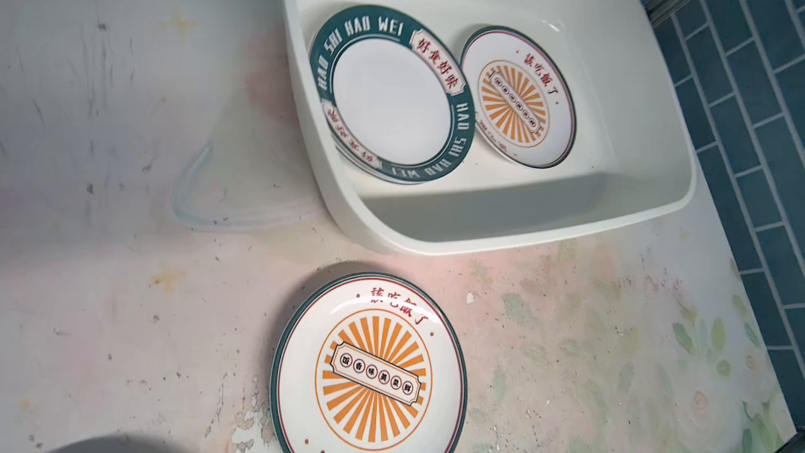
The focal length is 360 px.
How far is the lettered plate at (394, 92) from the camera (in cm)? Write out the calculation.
Real size ≈ 18.1 cm
Edge pixels: (355, 6), (430, 180)
Size in pixels = √((430 - 355)² + (180 - 6)²) = 189 px
Distance from the camera = focal length × real size / size in pixels = 360 × 18.1 / 189 = 34.5 cm
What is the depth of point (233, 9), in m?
0.345
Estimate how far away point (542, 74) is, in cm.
46.1
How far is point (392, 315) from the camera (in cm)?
33.7
